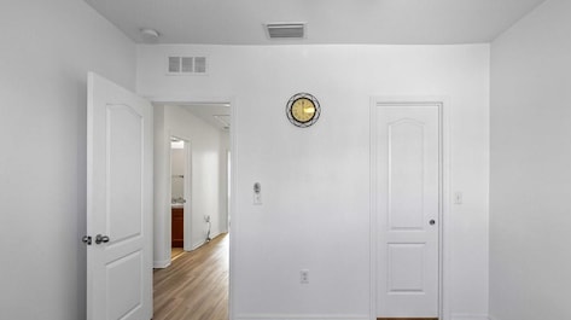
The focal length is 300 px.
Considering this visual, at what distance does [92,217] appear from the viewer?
2100mm

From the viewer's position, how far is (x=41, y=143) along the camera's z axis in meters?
1.97

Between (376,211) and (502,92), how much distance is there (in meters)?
1.52

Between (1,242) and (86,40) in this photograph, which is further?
(86,40)

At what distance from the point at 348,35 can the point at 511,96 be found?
4.82 ft

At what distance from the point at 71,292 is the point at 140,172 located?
99 cm

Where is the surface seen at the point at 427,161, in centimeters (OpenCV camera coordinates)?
(137, 2, 279)

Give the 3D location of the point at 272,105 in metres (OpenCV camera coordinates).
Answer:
(-0.11, -0.50, 2.89)

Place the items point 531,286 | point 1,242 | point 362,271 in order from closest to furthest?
point 1,242 → point 531,286 → point 362,271

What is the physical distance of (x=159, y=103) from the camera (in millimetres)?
3028

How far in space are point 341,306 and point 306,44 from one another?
2463 millimetres

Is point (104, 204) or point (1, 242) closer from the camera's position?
point (1, 242)

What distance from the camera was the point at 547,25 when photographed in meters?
2.06

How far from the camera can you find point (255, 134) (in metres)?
2.89

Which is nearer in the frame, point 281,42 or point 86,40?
point 86,40

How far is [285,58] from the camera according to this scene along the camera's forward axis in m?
2.91

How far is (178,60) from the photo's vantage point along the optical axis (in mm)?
3010

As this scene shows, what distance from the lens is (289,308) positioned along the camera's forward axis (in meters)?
2.74

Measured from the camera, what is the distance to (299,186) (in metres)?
2.83

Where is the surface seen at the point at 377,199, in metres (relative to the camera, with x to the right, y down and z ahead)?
(0.88, 0.38, 2.77)

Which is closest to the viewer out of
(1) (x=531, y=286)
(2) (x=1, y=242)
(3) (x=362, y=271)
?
(2) (x=1, y=242)

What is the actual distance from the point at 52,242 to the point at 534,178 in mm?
3360

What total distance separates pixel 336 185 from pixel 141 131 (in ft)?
5.81
